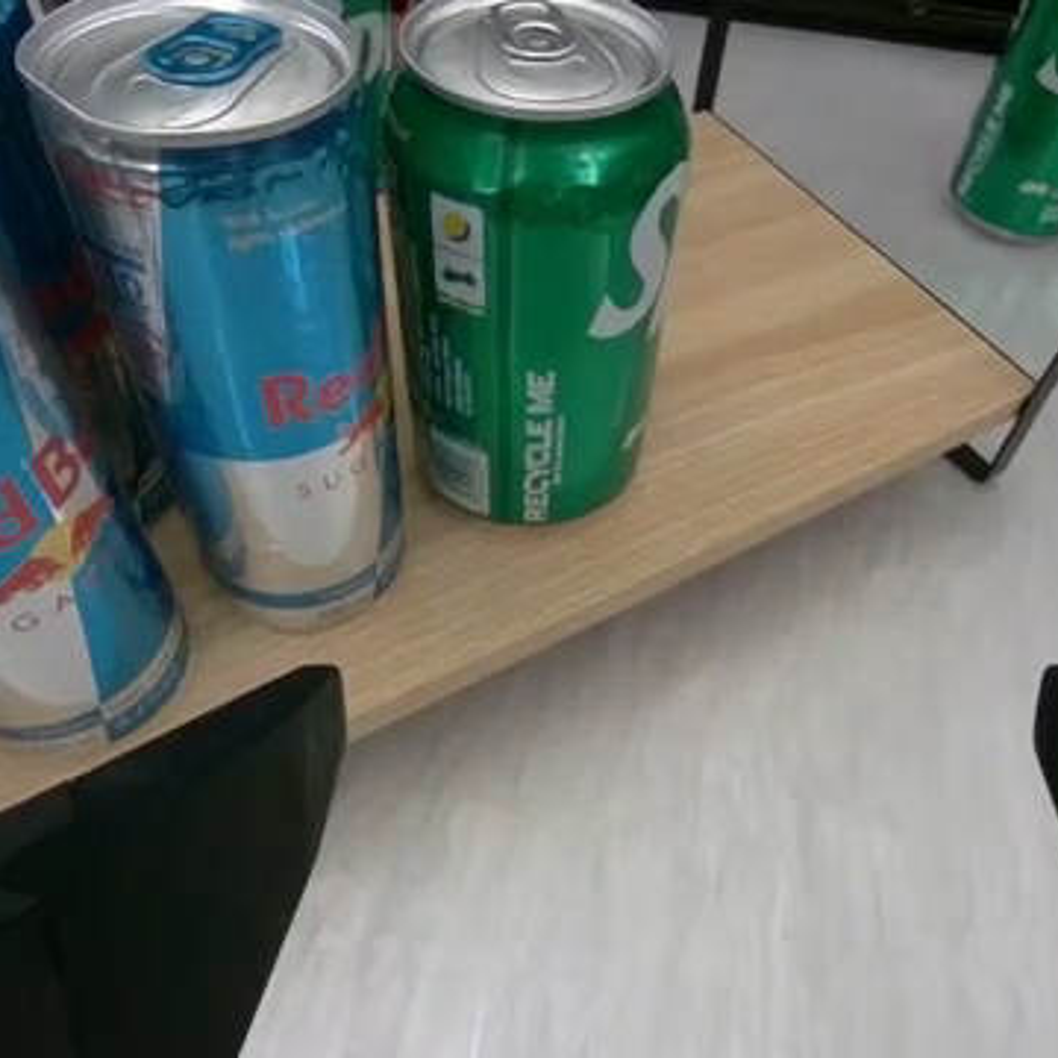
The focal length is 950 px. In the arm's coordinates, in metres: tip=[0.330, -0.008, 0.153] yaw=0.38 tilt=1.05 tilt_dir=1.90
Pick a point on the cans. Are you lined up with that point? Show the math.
Cans: pixel (530, 268)
Spot straight below the gripper: (576, 1030)
Offset right in the picture ≈ -0.021 m
Offset up in the picture ≈ 0.109 m
Picture right, in the arm's axes = (cos(yaw), sin(yaw)) = (cos(0.38), sin(0.38)) = (0.929, 0.371)
Picture up, in the arm's axes = (-sin(yaw), cos(yaw)) = (-0.371, 0.929)
Move = offset right × picture right + offset up × picture up = -0.021 × (0.929, 0.371) + 0.109 × (-0.371, 0.929) = (-0.060, 0.093) m
New position = tip + move = (0.330, -0.008) + (-0.060, 0.093) = (0.270, 0.085) m
Distance to move = √((-0.060)² + 0.093²) = 0.111 m
Lined up (within 0.02 m)? 0.111 ≥ 0.02, so no
